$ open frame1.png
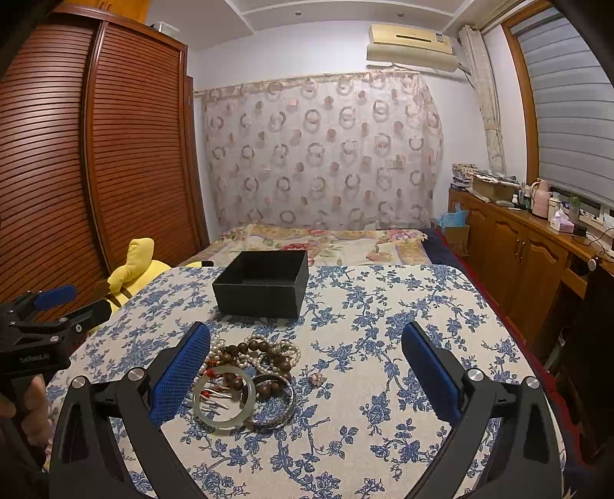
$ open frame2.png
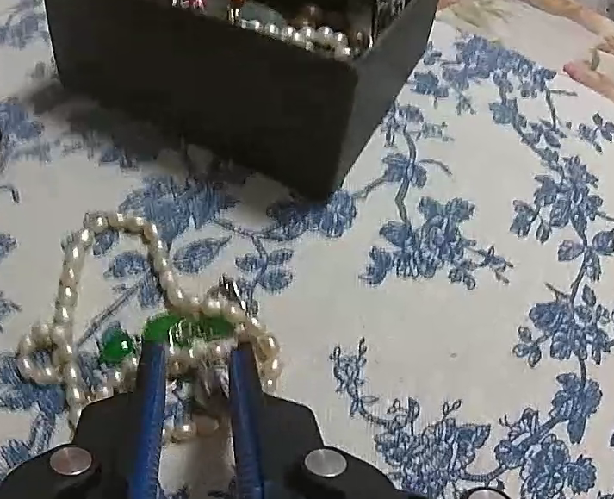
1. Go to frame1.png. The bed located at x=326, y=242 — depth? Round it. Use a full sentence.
From where the picture was taken, the bed located at x=326, y=242 is about 1.4 meters away.
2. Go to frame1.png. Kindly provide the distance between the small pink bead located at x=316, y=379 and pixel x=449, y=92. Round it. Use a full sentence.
The distance of the small pink bead located at x=316, y=379 from pixel x=449, y=92 is about 2.6 meters.
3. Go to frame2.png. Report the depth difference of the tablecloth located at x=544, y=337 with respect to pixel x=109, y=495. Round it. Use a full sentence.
The tablecloth located at x=544, y=337 is more remote from the camera than pixel x=109, y=495 by 0.1 meters.
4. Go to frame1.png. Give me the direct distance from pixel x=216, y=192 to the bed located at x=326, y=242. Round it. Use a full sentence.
Measured point to point, pixel x=216, y=192 and the bed located at x=326, y=242 are 1.5 meters apart.
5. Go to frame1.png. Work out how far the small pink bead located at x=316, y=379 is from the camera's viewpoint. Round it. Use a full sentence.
The range from the camera to the small pink bead located at x=316, y=379 is 0.2 meters.
